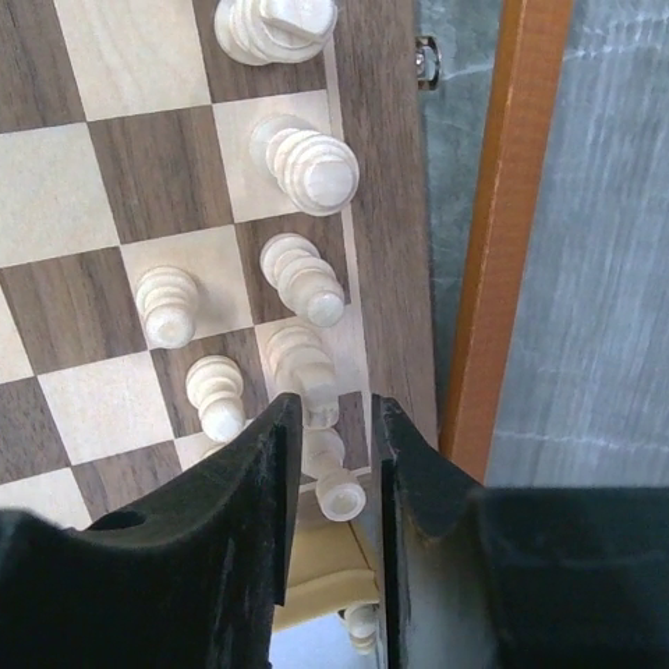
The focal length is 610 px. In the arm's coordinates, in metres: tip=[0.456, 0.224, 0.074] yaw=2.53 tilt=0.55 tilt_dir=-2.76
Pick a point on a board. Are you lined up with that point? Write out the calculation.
Board: at (11, 166)
Going straight down, the gripper lands at: (303, 347)
Error right in the picture ≈ -0.068 m
Error up in the picture ≈ 0.056 m
Picture right, in the arm's axes = (cos(yaw), sin(yaw)) = (cos(2.53), sin(2.53)) = (-0.819, 0.574)
Picture up, in the arm's axes = (-sin(yaw), cos(yaw)) = (-0.574, -0.819)
Move = error right × picture right + error up × picture up = -0.068 × (-0.819, 0.574) + 0.056 × (-0.574, -0.819) = (0.024, -0.085) m
Target = tip + move = (0.456, 0.224) + (0.024, -0.085) = (0.480, 0.139) m
Length of the move = √(0.024² + (-0.085)²) = 0.088 m
Lined up (within 0.02 m)? 0.088 ≥ 0.02, so no
